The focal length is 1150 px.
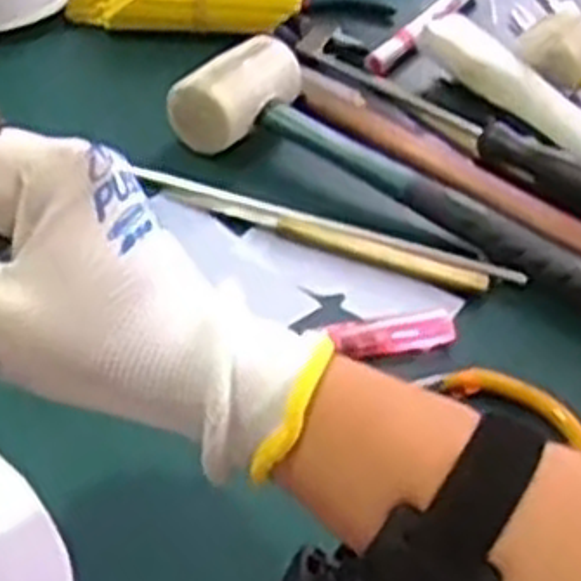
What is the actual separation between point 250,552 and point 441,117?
350 mm

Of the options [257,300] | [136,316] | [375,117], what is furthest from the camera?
[375,117]

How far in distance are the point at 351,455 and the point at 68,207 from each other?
0.352 ft

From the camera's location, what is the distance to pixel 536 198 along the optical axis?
66.7cm

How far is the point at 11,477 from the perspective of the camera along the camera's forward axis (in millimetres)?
468

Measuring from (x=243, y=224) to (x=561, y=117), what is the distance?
21.1 cm

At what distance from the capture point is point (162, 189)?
63.9 cm

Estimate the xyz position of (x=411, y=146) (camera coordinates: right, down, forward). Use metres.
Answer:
(0.072, -0.086, 0.686)

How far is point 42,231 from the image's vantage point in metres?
0.327

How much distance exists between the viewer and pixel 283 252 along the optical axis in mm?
620

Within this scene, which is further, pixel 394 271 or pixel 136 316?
pixel 394 271

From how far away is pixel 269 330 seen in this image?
1.144 feet

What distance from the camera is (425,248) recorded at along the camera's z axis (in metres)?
0.621

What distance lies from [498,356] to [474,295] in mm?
35

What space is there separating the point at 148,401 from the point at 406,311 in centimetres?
27.7

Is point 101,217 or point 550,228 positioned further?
point 550,228

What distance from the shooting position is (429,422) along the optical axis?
0.337 metres

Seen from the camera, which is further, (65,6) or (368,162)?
(65,6)

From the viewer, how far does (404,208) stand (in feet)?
2.122

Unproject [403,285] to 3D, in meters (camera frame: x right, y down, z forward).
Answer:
(0.059, -0.003, 0.607)

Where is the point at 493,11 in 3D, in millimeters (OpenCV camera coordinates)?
(149, -205, 848)

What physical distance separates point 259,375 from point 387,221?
34.3cm

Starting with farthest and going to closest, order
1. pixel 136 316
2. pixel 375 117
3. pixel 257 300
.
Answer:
pixel 375 117
pixel 257 300
pixel 136 316
